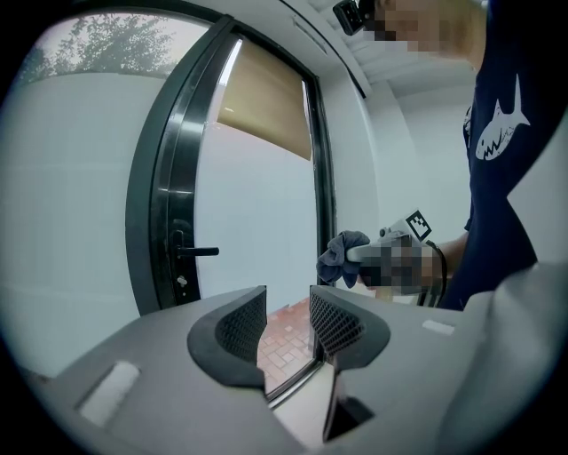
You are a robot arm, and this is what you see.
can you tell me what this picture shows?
a fisheye view past a pair of dark textured gripper jaws, with a glass door in a black frame ahead and a person in a navy shirt on the right holding a device with a grey cloth-like thing at its end.

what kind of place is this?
indoors, by a glass door

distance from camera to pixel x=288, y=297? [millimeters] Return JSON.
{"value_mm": 660}

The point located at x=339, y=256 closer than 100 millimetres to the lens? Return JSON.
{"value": false}

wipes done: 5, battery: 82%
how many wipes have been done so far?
5 wipes

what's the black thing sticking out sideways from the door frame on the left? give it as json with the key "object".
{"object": "door handle"}

